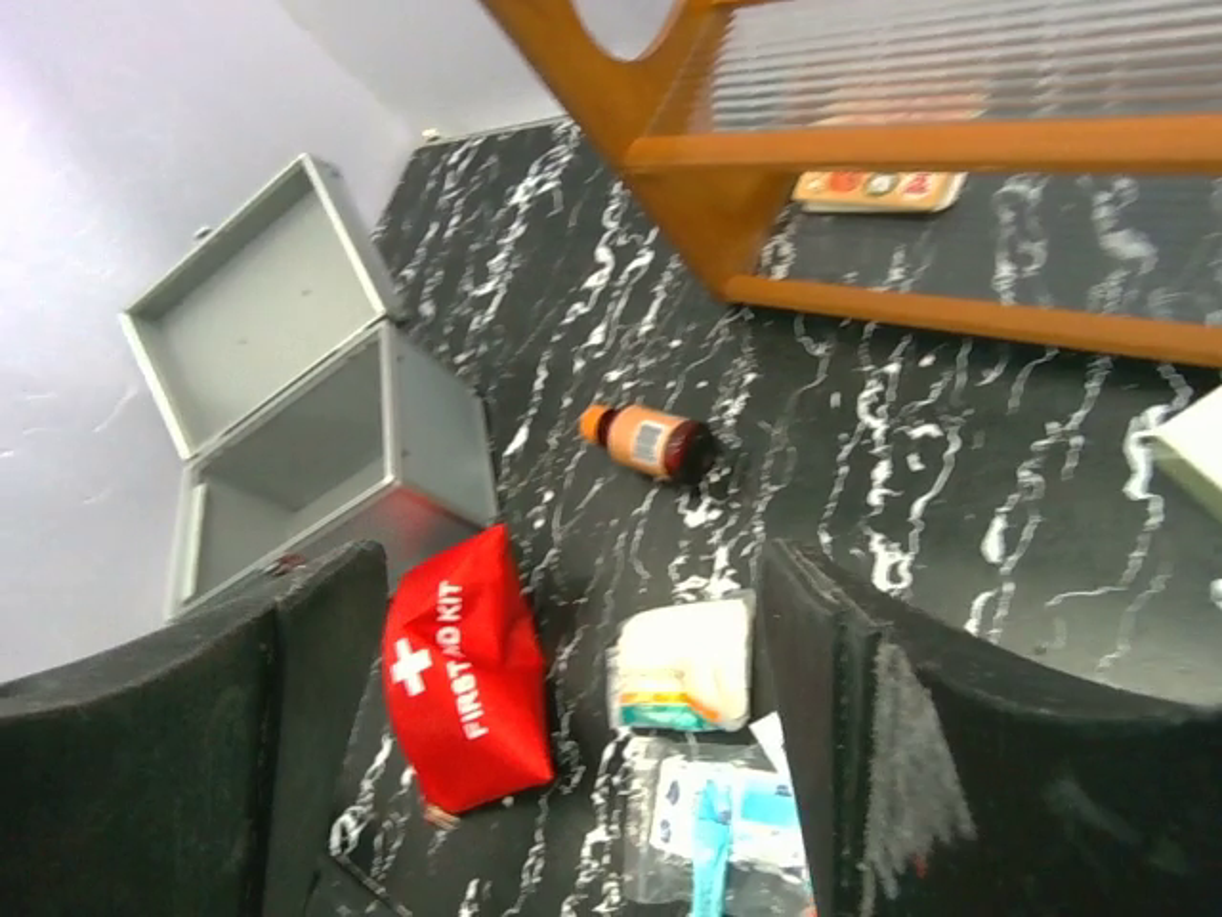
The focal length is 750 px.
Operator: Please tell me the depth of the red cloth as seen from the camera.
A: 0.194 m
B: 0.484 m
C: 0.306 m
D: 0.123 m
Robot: B
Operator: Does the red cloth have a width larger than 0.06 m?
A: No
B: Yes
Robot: B
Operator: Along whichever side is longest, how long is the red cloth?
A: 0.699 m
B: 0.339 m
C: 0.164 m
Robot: C
